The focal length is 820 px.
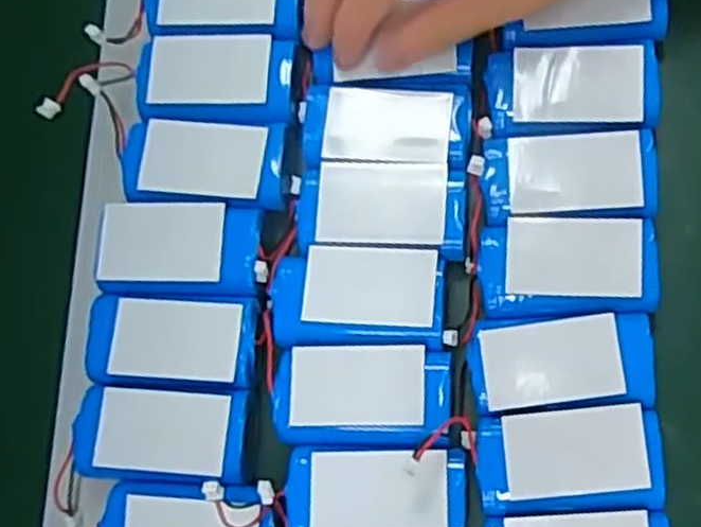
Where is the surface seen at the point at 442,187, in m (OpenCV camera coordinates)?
(0.036, -0.030, 0.322)

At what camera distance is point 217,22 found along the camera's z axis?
0.36 m

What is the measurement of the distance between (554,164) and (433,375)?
0.09 metres

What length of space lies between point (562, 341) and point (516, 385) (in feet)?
0.08

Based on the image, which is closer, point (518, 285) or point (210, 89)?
point (518, 285)

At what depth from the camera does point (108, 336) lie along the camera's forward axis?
0.33 m

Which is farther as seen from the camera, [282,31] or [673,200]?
[282,31]

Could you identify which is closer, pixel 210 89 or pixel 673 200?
pixel 673 200

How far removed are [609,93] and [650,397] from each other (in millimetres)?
119

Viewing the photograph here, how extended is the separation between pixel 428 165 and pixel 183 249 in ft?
0.33

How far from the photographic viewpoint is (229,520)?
0.28 m

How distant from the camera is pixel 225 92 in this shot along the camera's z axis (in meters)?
0.35

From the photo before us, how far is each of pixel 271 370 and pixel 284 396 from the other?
1.2cm

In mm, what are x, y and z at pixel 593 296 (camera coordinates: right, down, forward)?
(90, 12, 296)

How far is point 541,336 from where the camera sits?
0.30 metres

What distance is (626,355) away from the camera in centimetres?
28.9

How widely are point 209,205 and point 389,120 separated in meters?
0.08

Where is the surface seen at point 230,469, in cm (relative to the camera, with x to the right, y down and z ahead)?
(-4.5, 7.7, 30.8)

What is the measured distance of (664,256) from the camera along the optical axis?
312mm

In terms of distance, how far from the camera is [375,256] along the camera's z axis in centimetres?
31.9

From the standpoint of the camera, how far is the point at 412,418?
29.7 centimetres
